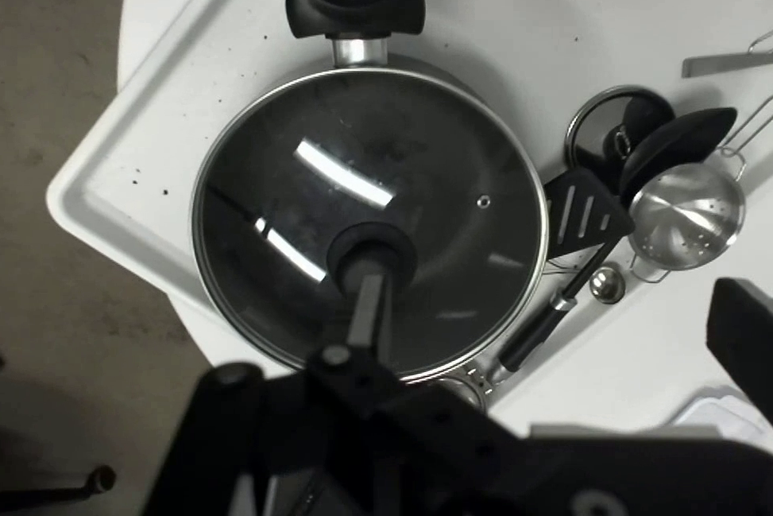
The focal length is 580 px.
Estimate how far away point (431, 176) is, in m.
0.438
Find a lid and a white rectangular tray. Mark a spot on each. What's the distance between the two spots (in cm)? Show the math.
Lid: pixel (368, 161), depth ~ 42.9 cm
White rectangular tray: pixel (566, 20), depth ~ 46.2 cm
Offset across the image ~ 19.1 cm
Depth offset = 46.2 - 42.9 = 3.3 cm
Total distance = sqrt(offset across the image**2 + depth offset**2) = sqrt(19.1**2 + 3.3**2) = 19.4 cm
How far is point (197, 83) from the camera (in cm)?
47.2
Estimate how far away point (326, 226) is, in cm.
45.3
